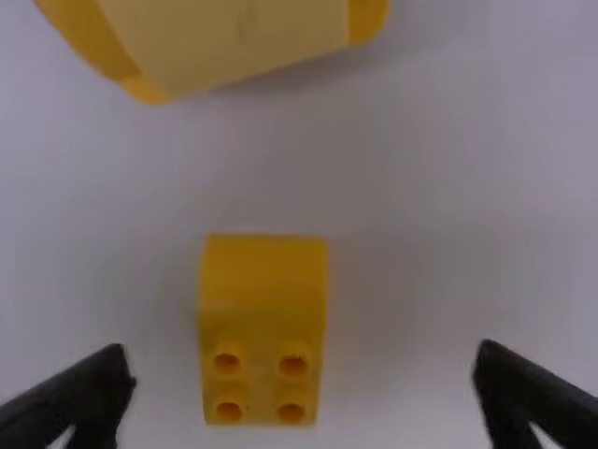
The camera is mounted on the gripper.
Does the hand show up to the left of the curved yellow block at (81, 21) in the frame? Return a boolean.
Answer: false
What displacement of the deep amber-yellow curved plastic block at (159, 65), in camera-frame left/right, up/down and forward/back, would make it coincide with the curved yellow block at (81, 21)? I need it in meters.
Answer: left by 0.011 metres, up by 0.006 metres and back by 0.003 metres
